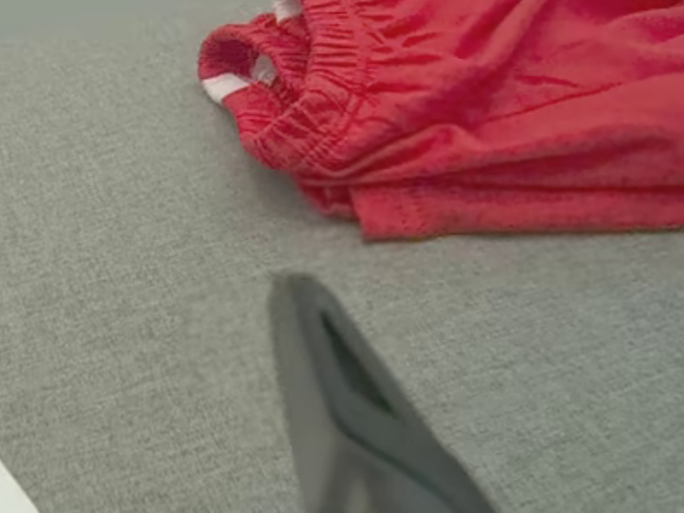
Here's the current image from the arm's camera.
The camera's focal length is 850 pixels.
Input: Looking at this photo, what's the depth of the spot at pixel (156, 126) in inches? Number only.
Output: 12.7
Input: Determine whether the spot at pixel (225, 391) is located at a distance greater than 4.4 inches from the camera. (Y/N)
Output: Y
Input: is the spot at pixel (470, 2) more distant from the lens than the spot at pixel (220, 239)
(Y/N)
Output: Y
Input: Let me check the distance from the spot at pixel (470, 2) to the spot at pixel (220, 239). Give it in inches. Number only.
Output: 4.7
